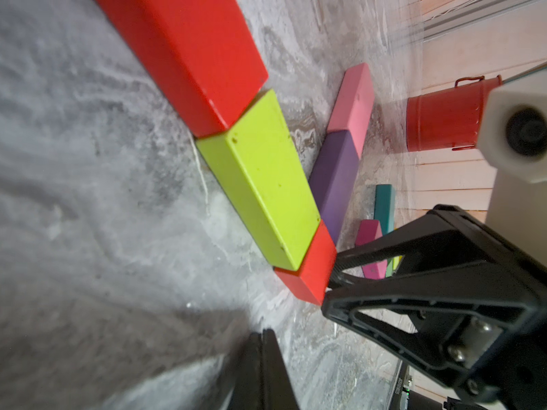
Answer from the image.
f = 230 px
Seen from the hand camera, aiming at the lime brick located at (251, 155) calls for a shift up.
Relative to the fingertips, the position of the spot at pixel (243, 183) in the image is higher.
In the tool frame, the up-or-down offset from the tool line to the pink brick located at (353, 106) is 7.7 cm up.
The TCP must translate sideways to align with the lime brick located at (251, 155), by 0.3 cm left.
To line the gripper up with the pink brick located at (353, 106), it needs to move 5.7 cm right.
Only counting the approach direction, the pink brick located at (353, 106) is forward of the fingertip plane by 9.3 cm.
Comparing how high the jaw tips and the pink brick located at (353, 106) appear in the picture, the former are lower.
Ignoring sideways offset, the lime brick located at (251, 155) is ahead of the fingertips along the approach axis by 0.8 cm.
